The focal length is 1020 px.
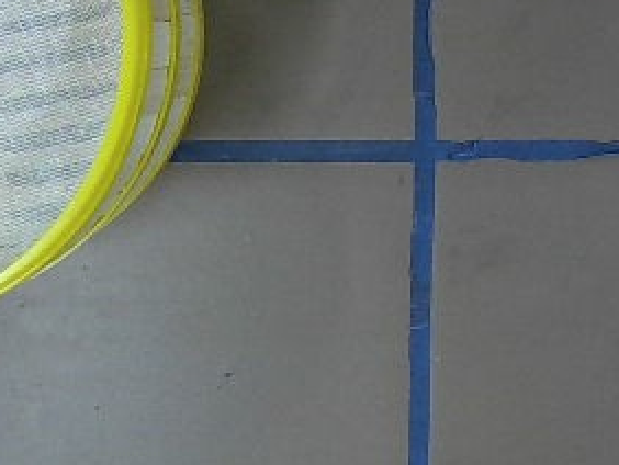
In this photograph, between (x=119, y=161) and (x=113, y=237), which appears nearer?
(x=119, y=161)

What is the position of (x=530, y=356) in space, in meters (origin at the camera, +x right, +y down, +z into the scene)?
(0.106, 0.060, 0.486)

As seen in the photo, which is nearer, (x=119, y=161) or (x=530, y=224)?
(x=119, y=161)

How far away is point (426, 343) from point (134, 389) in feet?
0.473

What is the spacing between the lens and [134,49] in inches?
13.70

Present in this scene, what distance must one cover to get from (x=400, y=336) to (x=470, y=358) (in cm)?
3.6

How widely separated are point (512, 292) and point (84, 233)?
0.669 feet

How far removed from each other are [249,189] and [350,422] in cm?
12.4

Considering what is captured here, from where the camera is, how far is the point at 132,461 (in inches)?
20.04

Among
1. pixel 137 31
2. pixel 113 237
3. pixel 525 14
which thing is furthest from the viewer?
pixel 113 237

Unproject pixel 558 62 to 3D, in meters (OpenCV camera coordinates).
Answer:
(0.113, -0.077, 0.459)

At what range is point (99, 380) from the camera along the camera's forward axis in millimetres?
502

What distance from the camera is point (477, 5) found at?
0.456 meters

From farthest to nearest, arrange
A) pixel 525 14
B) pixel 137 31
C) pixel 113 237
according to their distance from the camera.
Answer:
1. pixel 113 237
2. pixel 525 14
3. pixel 137 31

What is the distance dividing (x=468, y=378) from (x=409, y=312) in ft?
0.143

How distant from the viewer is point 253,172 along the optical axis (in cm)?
47.7

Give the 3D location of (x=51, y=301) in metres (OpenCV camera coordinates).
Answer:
(-0.124, 0.033, 0.496)

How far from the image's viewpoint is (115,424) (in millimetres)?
506

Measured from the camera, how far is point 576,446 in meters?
0.493

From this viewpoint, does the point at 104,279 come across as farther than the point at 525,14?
Yes

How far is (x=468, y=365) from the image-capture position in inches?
19.24

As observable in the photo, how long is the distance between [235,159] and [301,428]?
0.136m

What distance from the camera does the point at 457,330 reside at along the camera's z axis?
486mm
